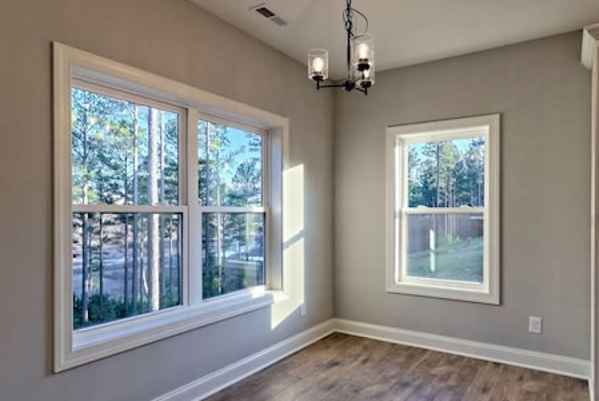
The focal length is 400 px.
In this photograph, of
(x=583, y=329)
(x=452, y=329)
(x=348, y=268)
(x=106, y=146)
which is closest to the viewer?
(x=106, y=146)

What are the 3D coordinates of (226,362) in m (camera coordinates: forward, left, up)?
(2.99, 0.55, -1.22)

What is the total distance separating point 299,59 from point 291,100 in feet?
1.27

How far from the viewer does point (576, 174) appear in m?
3.01

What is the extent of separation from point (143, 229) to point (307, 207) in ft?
5.53

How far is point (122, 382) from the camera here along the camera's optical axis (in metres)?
2.33

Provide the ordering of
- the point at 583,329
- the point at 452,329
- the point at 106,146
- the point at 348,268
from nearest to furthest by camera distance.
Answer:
the point at 106,146 < the point at 583,329 < the point at 452,329 < the point at 348,268

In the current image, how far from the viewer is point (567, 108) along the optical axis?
3.07 metres

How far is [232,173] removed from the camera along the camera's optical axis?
3.30 m

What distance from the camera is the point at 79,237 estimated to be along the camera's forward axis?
91.1 inches

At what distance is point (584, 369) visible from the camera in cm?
294

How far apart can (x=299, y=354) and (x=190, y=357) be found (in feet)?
3.87

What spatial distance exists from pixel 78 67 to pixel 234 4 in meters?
1.13

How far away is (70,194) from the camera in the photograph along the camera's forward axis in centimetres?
211

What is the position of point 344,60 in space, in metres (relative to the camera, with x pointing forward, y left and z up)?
(3.70, -0.42, 1.28)

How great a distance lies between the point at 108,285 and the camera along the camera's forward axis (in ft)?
8.02

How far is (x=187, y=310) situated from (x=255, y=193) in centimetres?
118

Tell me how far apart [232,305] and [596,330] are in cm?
249

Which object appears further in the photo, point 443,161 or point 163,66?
point 443,161

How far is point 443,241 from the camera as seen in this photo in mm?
3758

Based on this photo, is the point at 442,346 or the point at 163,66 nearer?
the point at 163,66

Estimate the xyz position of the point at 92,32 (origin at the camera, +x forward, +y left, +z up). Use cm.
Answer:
(224, 111, 90)

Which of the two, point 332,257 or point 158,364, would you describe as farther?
point 332,257
